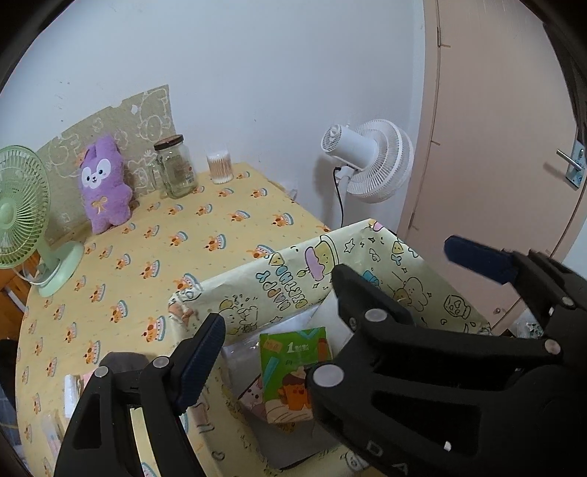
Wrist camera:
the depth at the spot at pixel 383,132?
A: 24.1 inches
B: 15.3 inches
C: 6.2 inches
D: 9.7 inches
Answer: A: 24.1 inches
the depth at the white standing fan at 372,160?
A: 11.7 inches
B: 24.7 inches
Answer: B: 24.7 inches
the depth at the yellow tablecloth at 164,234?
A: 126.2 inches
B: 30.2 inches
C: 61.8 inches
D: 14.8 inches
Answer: D: 14.8 inches
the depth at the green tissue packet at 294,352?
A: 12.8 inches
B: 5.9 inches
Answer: B: 5.9 inches
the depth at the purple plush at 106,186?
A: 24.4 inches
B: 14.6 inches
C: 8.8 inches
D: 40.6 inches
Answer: B: 14.6 inches
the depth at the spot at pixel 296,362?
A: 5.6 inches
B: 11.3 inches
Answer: A: 5.6 inches
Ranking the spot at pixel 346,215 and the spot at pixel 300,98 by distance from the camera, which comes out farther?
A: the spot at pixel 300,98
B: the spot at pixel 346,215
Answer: B: the spot at pixel 346,215
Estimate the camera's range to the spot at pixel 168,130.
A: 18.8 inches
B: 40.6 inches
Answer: A: 18.8 inches
